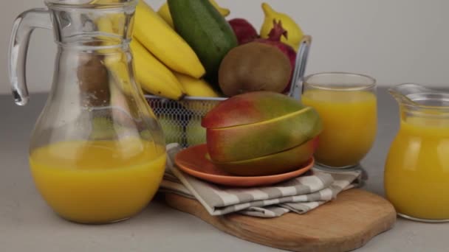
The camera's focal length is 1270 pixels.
What depth would a depth sensor at the camera report for the striped kitchen towel?
1.19 metres
Does the kiwi fruit seen at (254, 69) surpass 0.029 metres in width?
Yep
how far apart the kiwi fruit seen at (254, 69) and the glass of orange juice seen at (343, 116)
0.10 metres
Give an estimate of the overall length of the orange plate.
0.13 metres
Compute the norm of the vector from the orange plate seen at (220, 177) to the wire fruit basket seen at (198, 107).
0.18 metres
What's the camera depth reading for the wire fruit basket?
1.37 metres
